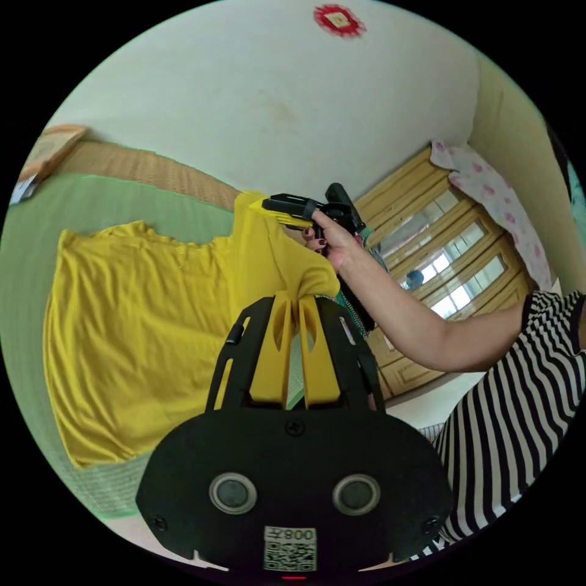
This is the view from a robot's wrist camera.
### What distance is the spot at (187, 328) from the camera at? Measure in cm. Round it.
Approximately 24 centimeters

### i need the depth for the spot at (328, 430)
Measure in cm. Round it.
Approximately 5 centimeters

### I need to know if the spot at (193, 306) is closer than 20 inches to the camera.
Yes

